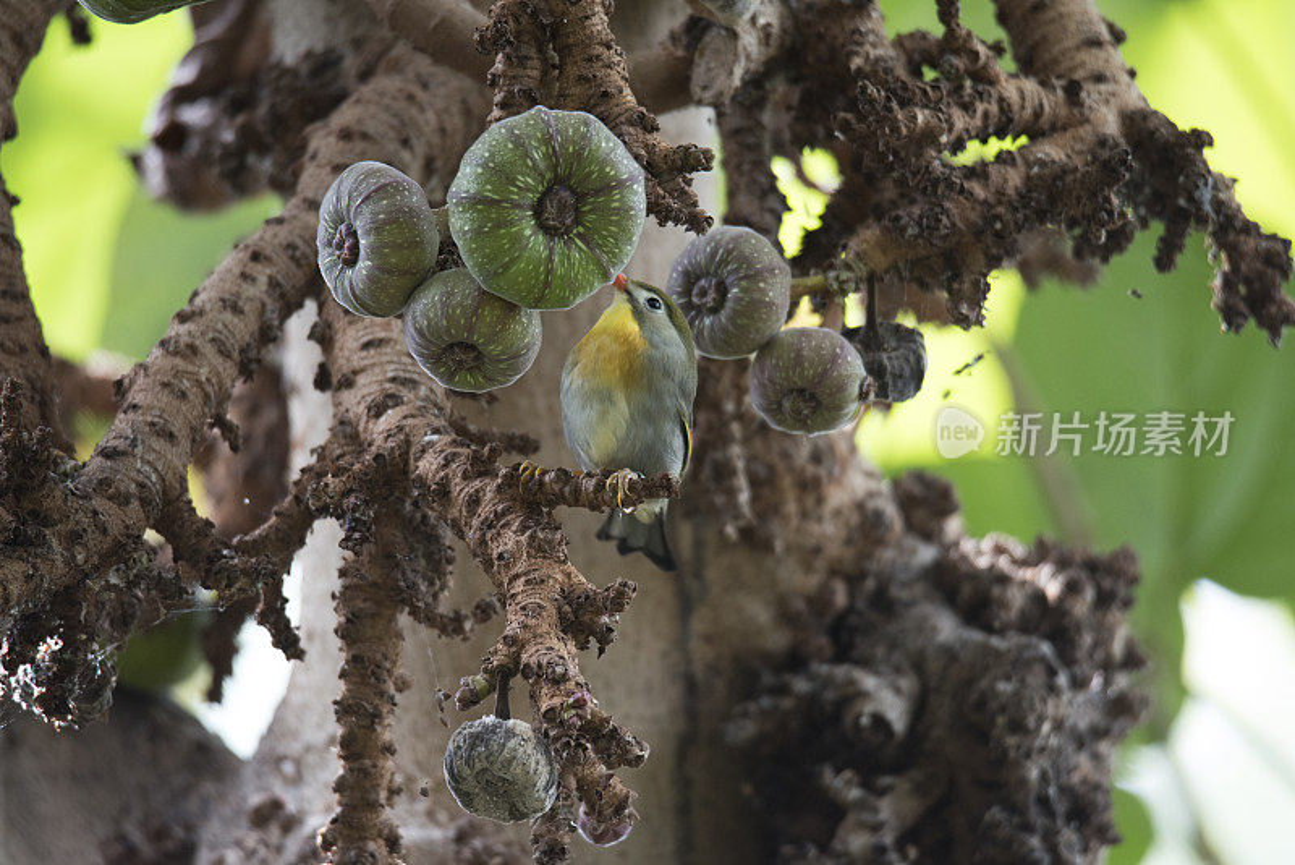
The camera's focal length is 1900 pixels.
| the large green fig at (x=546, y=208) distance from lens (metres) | 0.675 |
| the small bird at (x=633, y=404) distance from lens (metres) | 0.716 |
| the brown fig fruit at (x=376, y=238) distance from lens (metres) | 0.706 |
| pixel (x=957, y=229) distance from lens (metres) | 0.842 |
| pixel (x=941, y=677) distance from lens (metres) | 1.051 |
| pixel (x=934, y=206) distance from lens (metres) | 0.836 |
